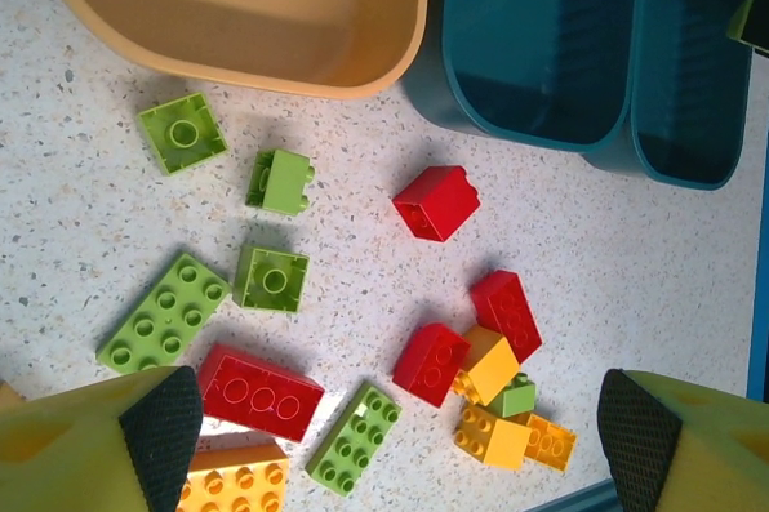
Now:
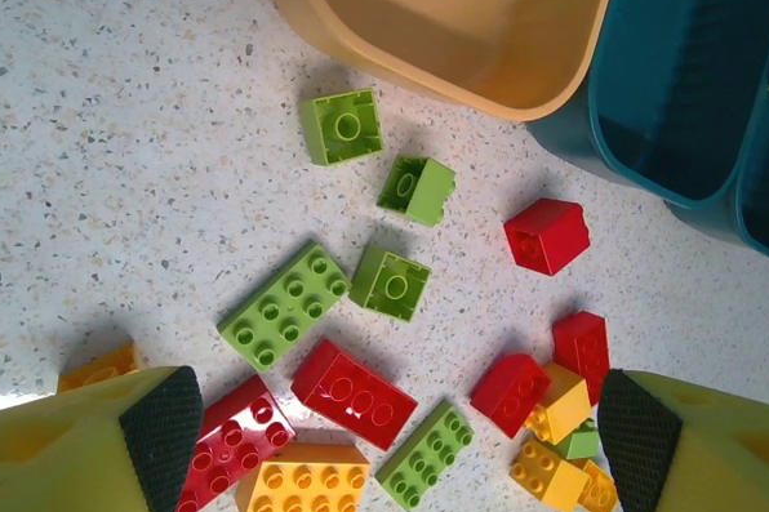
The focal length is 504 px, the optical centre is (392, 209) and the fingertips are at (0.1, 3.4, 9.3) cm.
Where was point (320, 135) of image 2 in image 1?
[154, 146]
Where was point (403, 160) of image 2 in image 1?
[262, 156]
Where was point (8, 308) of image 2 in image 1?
out of view
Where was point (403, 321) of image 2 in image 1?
[296, 313]
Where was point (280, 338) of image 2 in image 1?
[162, 352]
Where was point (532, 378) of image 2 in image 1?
[449, 345]
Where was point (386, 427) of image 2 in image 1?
[295, 419]
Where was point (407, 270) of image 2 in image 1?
[285, 262]
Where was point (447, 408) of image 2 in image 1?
[367, 389]
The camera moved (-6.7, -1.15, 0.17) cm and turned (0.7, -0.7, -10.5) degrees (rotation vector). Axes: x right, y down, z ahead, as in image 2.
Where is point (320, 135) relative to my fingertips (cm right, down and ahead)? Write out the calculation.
Match in image 1: (154, 146)
Lens distortion: small
With the camera's turn undone = (154, 146) rotated by (-0.7, 0.7, 10.5) degrees = (177, 111)
Parallax in x = 177 - 320 = -143 px
Pixels from centre = 177 - 392 = -215 px
Depth = (focal length · move right - pixels from centre · move ahead) / parallax = (504 · (-6.7) - (-215) · 0.17) / (-143) = (-3376.8 - (-36.55)) / (-143) = -3340.25 / (-143) = 23.4 cm
Right of the camera = (x - centre x) · depth / focal length = (320 - 392) · 23.4 / 504 = -3.3 cm
Down from the camera = (y - centre y) · depth / focal length = (135 - 209) · 23.4 / 504 = -3.4 cm
Offset = (right, down, depth) - fingertips = (-3.3, -3.4, 23.4) - (0.1, 3.4, 9.3) = (-3.4, -6.8, 14.1) cm
Would the fingertips close on that exact spot? no
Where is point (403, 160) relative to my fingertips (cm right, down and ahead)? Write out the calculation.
Match in image 1: (262, 156)
Lens distortion: small
With the camera's turn undone = (262, 156) rotated by (-0.7, 0.7, 10.5) degrees = (280, 140)
Parallax in x = 280 - 403 = -123 px
Pixels from centre = 280 - 392 = -112 px
Depth = (focal length · move right - pixels from centre · move ahead) / parallax = (504 · (-6.7) - (-112) · 0.17) / (-123) = (-3376.8 - (-19.04)) / (-123) = -3357.76 / (-123) = 27.3 cm
Right of the camera = (x - centre x) · depth / focal length = (403 - 392) · 27.3 / 504 = 0.6 cm
Down from the camera = (y - centre y) · depth / focal length = (160 - 209) · 27.3 / 504 = -2.7 cm
Offset = (right, down, depth) - fingertips = (0.6, -2.7, 27.3) - (0.1, 3.4, 9.3) = (0.5, -6.1, 18.0) cm
Would the fingertips close on that exact spot? no
